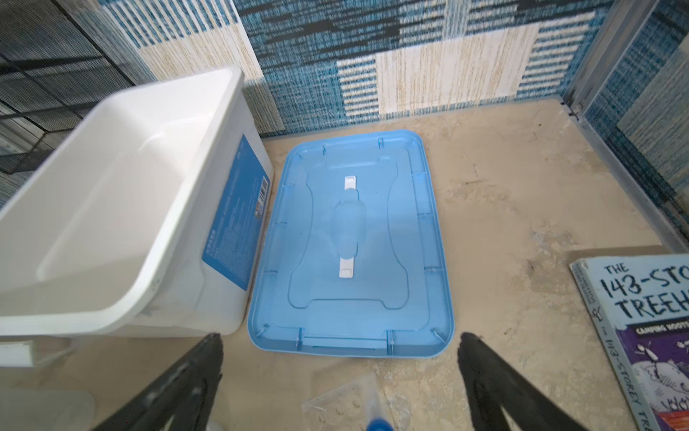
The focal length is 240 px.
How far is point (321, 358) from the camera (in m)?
0.280
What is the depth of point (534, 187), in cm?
34.2
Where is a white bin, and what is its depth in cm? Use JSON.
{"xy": [108, 220], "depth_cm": 34.6}
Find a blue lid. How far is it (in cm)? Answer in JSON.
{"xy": [352, 289], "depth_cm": 31.0}
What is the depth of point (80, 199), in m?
0.319
